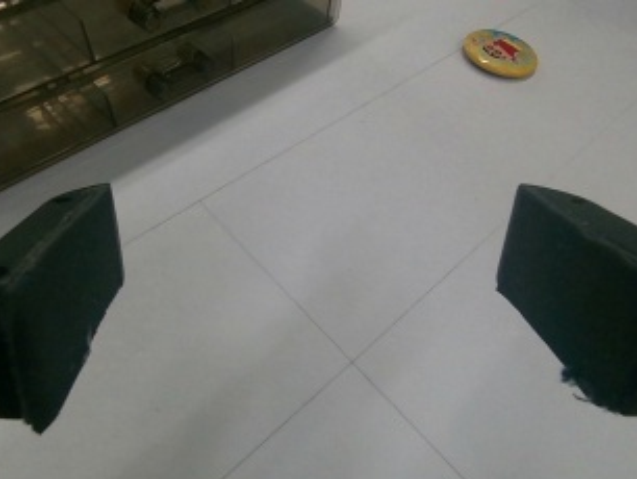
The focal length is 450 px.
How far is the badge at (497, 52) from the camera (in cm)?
25.2
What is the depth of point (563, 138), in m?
0.232
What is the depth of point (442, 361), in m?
0.161
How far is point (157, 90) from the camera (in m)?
0.203
